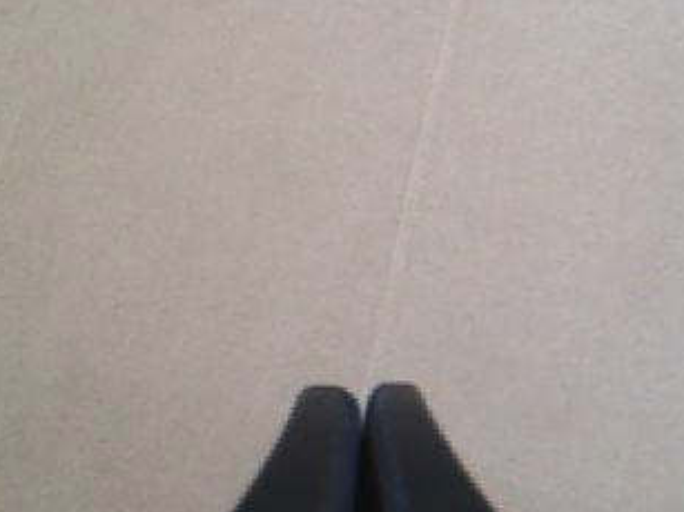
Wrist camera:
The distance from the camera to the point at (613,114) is 13 in.
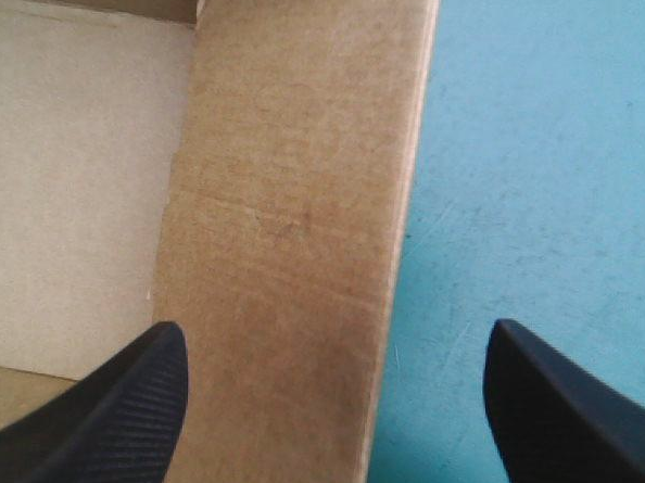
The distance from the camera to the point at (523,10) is 10 in.
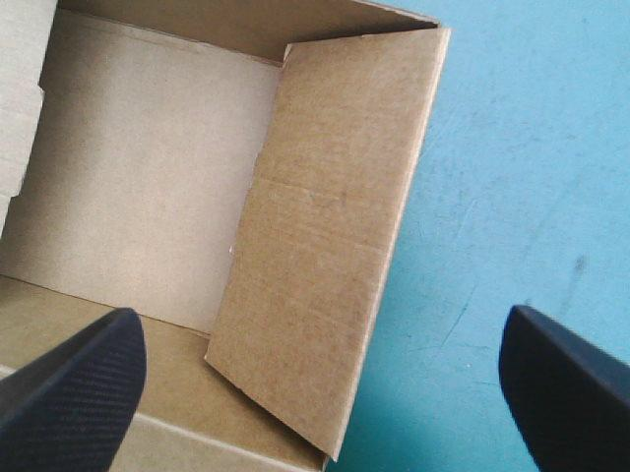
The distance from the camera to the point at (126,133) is 12 in.
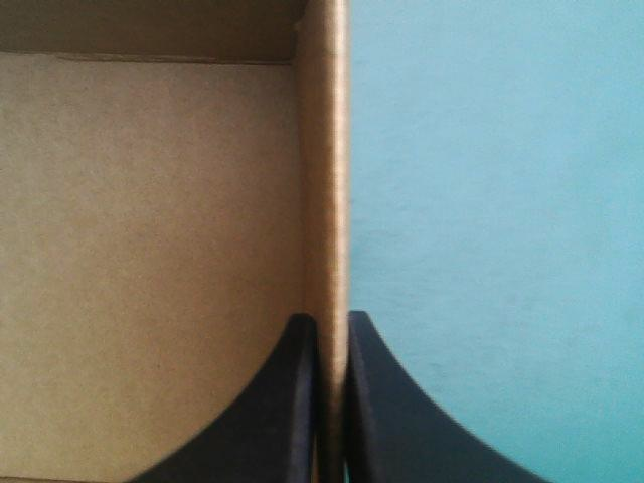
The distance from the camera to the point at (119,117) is 7 in.
